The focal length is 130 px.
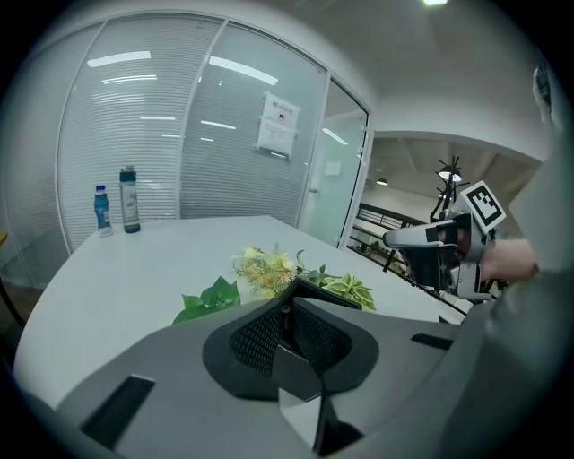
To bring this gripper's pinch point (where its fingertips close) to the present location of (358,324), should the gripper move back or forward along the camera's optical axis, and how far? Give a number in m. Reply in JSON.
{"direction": "back", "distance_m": 0.052}

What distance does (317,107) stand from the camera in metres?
1.050

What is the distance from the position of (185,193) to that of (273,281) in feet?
3.147

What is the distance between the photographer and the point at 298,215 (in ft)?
4.697

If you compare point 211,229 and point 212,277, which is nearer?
point 212,277

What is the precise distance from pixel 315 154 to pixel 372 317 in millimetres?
1459

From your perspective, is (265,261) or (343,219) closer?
(265,261)

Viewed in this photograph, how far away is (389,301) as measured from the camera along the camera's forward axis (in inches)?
12.05

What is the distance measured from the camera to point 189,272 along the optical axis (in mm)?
290

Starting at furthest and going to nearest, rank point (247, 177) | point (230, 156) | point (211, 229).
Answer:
point (247, 177) → point (230, 156) → point (211, 229)

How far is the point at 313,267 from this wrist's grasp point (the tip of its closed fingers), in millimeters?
334

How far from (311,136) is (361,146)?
1.030 m

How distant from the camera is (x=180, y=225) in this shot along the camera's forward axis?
537 mm

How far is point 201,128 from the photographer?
699 mm

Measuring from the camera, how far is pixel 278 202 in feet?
4.087

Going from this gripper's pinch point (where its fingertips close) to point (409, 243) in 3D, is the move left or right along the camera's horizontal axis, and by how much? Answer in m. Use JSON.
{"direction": "right", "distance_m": 0.162}

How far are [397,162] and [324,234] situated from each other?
4.070 metres

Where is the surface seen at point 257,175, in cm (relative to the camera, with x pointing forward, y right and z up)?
(104.7, -24.1, 45.7)

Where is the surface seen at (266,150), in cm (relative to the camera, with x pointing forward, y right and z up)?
(100.1, -16.7, 66.1)

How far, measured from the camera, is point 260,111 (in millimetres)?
844

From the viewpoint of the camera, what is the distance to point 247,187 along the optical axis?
104.5 cm

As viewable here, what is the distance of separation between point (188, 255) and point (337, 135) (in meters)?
2.367

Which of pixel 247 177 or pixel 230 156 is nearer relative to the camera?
pixel 230 156

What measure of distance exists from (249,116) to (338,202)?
166.7 cm

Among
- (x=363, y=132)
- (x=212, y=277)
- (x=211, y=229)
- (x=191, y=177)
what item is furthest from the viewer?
(x=363, y=132)

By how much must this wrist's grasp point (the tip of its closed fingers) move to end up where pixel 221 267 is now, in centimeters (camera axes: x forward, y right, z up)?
(22.9, -18.7, -4.6)

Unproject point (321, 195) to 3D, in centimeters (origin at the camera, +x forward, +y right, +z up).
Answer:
(218.1, 56.9, 58.8)
